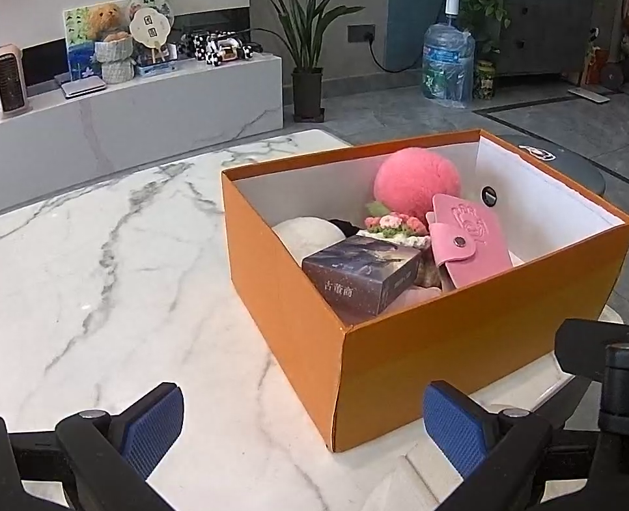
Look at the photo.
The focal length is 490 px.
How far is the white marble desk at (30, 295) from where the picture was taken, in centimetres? Approx. 44.3 cm.
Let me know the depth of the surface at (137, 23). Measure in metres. Approx. 1.555 m.
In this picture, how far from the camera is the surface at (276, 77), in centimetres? Approx. 182.1 cm.
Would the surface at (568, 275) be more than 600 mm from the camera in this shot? No.
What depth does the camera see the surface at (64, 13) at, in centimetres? Approx. 145.2 cm.
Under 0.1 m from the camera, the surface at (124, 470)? Yes.
